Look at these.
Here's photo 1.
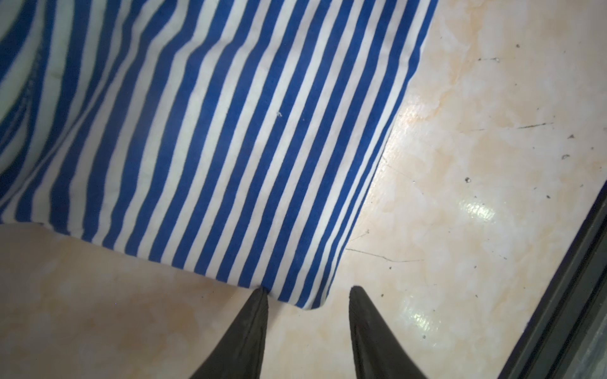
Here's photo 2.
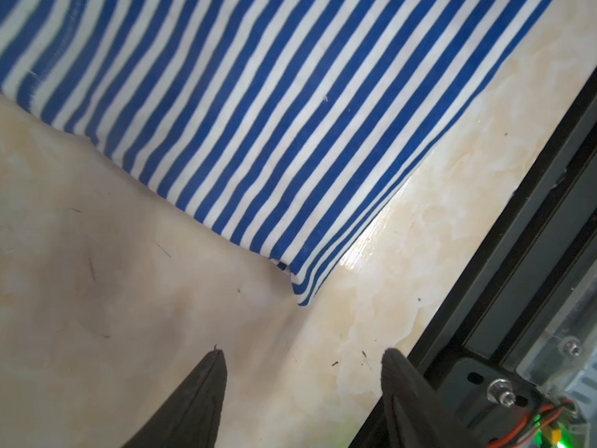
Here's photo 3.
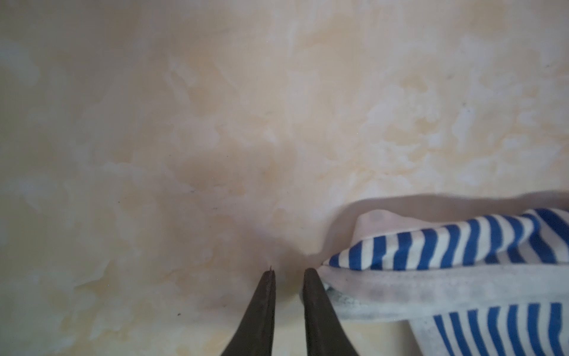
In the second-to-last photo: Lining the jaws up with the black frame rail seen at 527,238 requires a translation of 5.1 inches to the right and 0.6 inches up.
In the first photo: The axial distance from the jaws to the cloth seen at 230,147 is 1.2 inches.
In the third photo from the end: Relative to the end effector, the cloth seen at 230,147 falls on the left.
